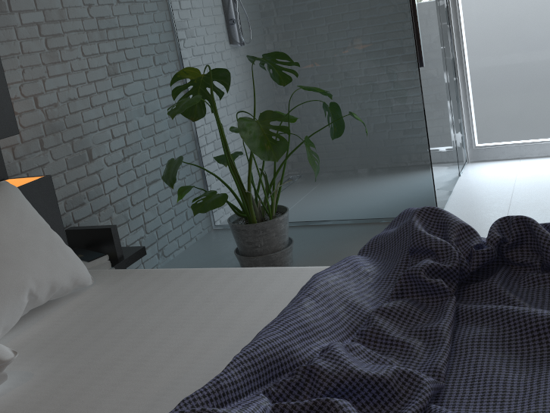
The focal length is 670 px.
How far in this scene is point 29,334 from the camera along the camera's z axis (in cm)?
199

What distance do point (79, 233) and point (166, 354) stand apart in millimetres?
1427

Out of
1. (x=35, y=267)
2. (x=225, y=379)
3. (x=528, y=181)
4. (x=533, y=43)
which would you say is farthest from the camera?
(x=533, y=43)

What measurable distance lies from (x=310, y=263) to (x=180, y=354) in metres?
1.70

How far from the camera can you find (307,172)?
383 centimetres

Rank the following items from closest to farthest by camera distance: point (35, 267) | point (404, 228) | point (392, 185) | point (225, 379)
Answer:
point (225, 379) < point (404, 228) < point (35, 267) < point (392, 185)

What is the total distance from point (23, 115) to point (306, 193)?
1.65 m

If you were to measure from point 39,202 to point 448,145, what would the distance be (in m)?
2.50

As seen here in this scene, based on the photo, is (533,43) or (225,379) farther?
(533,43)

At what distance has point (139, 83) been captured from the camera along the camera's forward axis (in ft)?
11.7

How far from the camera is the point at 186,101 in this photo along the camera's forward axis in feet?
9.42

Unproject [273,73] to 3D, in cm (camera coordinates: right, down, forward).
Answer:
(-1, -67, 332)

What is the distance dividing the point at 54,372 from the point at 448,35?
3417 millimetres

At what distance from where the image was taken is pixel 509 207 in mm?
3605

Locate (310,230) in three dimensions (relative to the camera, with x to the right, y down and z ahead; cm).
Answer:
(20, 14, 383)

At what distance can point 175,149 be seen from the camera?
3852 mm

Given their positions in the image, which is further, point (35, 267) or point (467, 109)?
point (467, 109)

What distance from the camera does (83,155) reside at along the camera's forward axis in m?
3.15

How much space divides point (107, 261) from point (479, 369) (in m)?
1.87

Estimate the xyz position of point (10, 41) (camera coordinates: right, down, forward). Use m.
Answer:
(-1.09, -0.68, 2.76)

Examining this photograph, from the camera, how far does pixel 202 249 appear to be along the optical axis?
3852 mm

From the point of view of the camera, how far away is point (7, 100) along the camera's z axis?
98.7 inches

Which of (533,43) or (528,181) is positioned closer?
(528,181)
